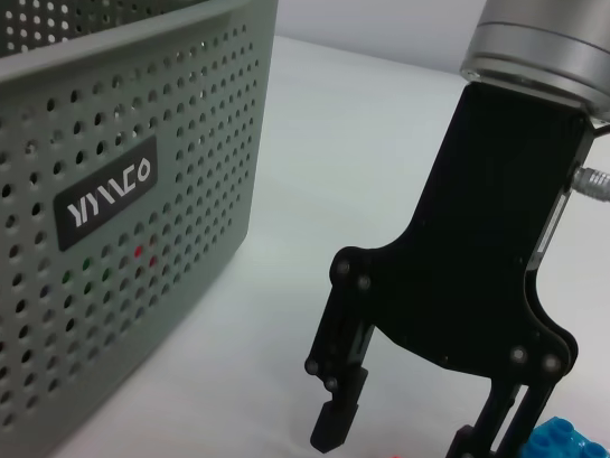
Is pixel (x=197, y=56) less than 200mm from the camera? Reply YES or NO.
NO
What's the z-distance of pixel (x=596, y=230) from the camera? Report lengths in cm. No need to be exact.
Roughly 49cm from the viewpoint.
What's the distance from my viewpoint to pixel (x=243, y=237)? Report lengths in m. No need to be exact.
Approximately 0.39m.
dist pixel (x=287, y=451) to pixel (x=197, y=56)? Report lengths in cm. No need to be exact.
Best guess: 16cm.
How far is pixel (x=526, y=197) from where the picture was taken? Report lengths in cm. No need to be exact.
It's about 21cm away.
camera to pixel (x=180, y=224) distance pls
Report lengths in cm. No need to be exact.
Looks like 30cm.
